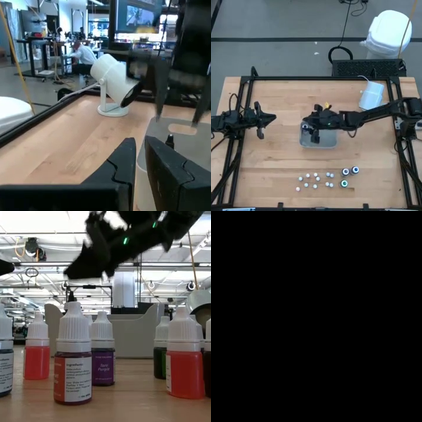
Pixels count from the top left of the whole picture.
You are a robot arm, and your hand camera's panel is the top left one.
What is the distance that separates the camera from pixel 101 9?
4.04 meters

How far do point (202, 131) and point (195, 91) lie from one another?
15.4 cm

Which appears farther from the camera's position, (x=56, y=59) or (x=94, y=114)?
(x=56, y=59)

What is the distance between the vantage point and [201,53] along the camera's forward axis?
0.819 feet

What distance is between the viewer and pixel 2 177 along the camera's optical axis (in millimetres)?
344

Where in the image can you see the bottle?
(169, 141)

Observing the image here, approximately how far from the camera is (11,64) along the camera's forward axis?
17.374 feet

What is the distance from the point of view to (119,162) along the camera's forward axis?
72 mm

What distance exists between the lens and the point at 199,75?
25.8 cm

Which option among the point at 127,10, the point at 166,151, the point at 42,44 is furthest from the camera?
the point at 42,44

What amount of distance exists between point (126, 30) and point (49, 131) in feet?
3.28

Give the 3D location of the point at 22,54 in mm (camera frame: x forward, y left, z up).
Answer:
(4293, 1772, 1100)

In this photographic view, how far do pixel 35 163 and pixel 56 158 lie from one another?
0.04 meters

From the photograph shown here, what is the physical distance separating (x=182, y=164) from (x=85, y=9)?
4.46 metres

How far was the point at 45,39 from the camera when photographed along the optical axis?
375.1 centimetres

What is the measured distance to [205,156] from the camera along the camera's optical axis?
15.32 inches

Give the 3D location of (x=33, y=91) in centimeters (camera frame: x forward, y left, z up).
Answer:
(332.4, 120.7, 23.7)
